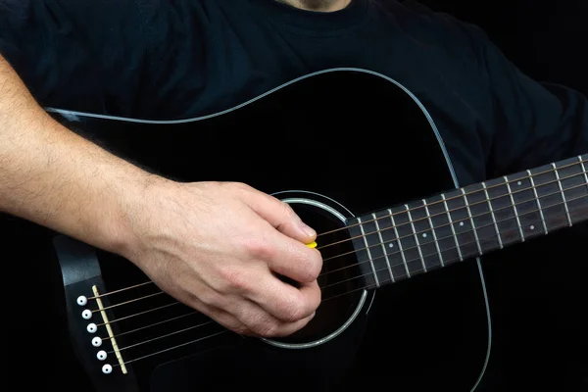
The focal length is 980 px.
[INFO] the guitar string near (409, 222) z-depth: 29.2 inches
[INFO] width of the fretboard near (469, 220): 2.0 inches
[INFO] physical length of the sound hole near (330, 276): 3.6 inches
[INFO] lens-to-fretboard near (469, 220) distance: 29.8 inches
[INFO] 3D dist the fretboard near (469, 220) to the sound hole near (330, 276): 4.6 inches
